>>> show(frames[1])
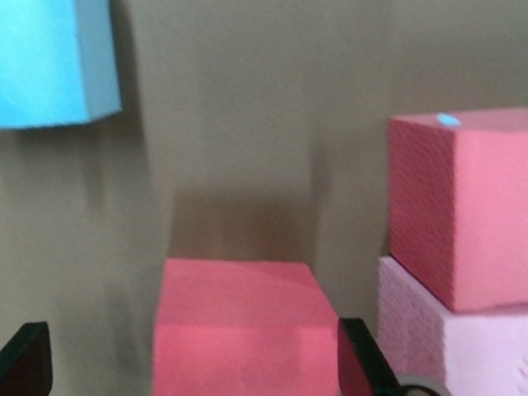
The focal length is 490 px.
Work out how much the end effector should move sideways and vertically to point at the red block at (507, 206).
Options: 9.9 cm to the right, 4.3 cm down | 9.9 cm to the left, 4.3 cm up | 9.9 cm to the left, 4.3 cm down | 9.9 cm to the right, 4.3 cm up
9.9 cm to the right, 4.3 cm up

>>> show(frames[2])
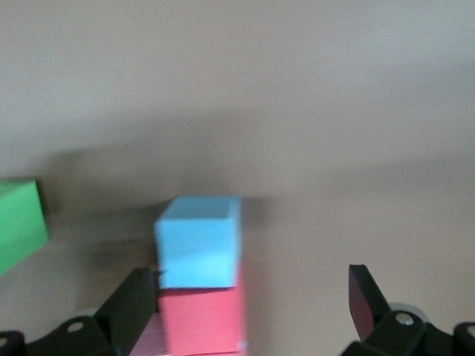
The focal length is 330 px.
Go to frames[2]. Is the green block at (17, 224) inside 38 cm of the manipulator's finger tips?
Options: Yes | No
Yes

